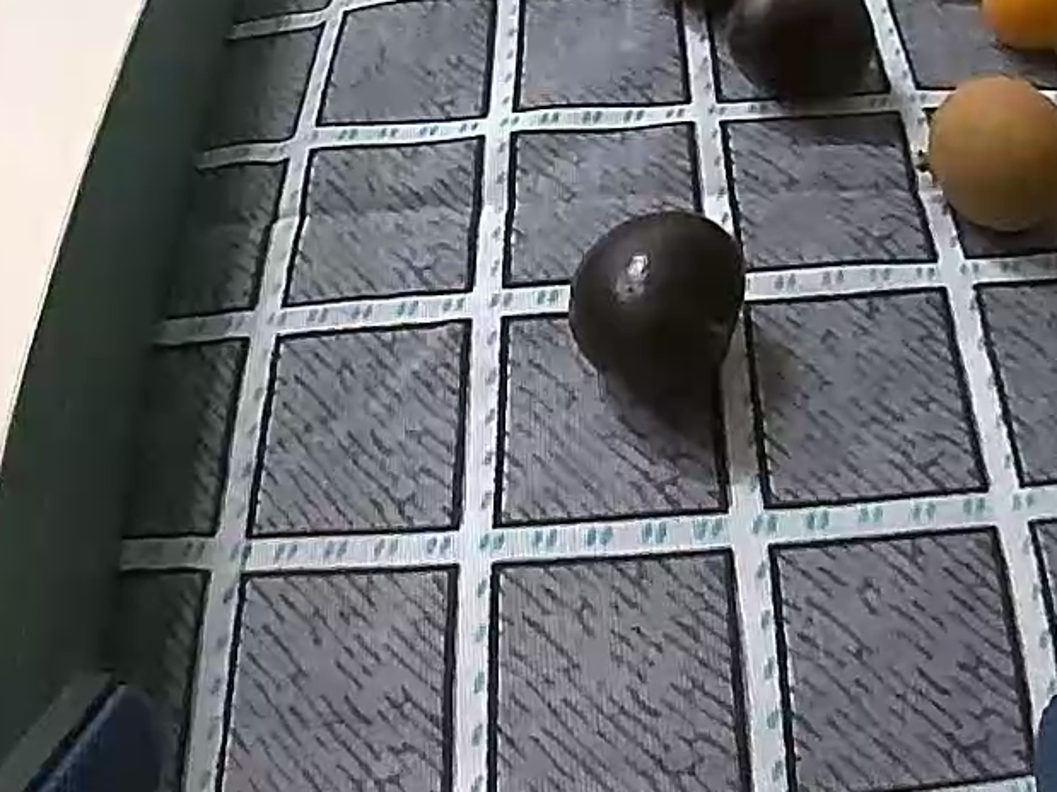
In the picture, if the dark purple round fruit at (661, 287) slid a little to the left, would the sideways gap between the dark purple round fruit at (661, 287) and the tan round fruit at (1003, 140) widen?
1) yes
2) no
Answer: 1) yes
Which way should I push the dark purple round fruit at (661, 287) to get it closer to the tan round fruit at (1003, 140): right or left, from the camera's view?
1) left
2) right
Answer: 2) right
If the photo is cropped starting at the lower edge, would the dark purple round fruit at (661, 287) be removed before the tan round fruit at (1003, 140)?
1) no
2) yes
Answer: 2) yes
